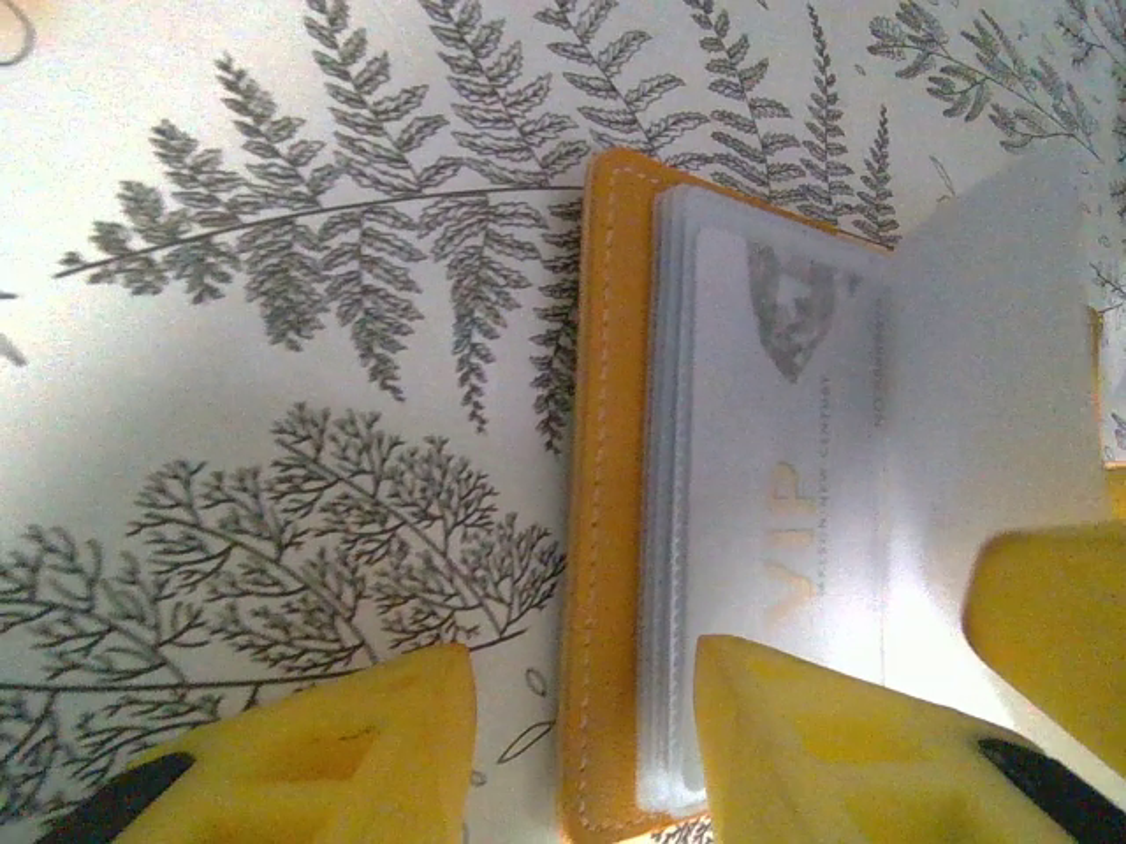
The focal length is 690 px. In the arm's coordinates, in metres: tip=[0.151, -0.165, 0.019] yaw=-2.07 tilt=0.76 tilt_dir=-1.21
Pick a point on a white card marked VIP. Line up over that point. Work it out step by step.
White card marked VIP: at (792, 440)
Where the gripper would land: (564, 666)
Error right in the image ≈ 0.041 m
Error up in the image ≈ 0.033 m
Image right, in the arm's axes = (cos(yaw), sin(yaw)) = (cos(-2.07), sin(-2.07)) = (-0.479, -0.878)
Image up, in the arm's axes = (-sin(yaw), cos(yaw)) = (0.878, -0.479)
Move = error right × image right + error up × image up = 0.041 × (-0.479, -0.878) + 0.033 × (0.878, -0.479) = (0.009, -0.052) m
Goal = tip + move = (0.151, -0.165) + (0.009, -0.052) = (0.160, -0.217) m
Length of the move = √(0.009² + (-0.052)²) = 0.053 m
Lined up before the move (within 0.02 m)? 0.053 ≥ 0.02, so no
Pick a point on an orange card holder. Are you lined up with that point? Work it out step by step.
Orange card holder: at (607, 475)
Where the gripper would land: (564, 666)
Error right in the image ≈ 0.007 m
Error up in the image ≈ 0.028 m
Image right, in the arm's axes = (cos(yaw), sin(yaw)) = (cos(-2.07), sin(-2.07)) = (-0.479, -0.878)
Image up, in the arm's axes = (-sin(yaw), cos(yaw)) = (0.878, -0.479)
Move = error right × image right + error up × image up = 0.007 × (-0.479, -0.878) + 0.028 × (0.878, -0.479) = (0.021, -0.020) m
Goal = tip + move = (0.151, -0.165) + (0.021, -0.020) = (0.172, -0.185) m
Length of the move = √(0.021² + (-0.020)²) = 0.029 m
Lined up (within 0.02 m)? 0.029 ≥ 0.02, so no
